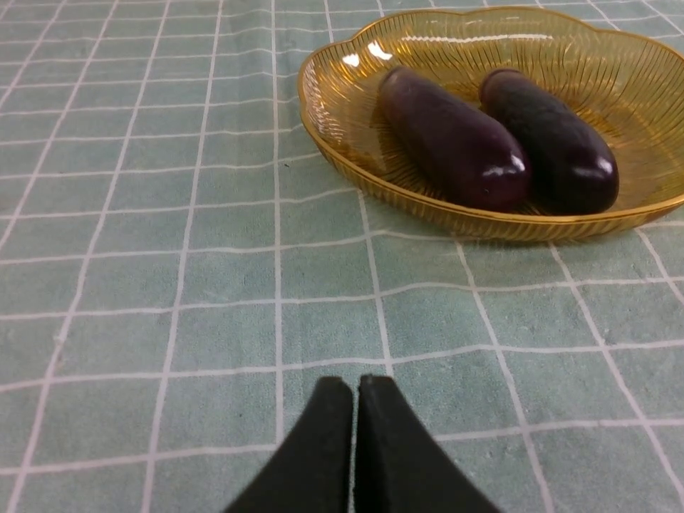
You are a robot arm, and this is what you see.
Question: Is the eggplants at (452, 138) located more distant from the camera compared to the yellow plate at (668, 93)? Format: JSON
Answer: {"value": false}

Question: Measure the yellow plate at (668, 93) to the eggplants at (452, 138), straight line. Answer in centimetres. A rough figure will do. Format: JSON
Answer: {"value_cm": 17}

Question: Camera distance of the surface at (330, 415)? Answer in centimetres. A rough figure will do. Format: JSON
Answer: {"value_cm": 10}

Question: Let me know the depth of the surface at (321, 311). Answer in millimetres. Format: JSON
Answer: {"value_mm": 295}

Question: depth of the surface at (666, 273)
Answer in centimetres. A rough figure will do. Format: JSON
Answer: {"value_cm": 31}

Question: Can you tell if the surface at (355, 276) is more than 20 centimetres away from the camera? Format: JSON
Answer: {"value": true}

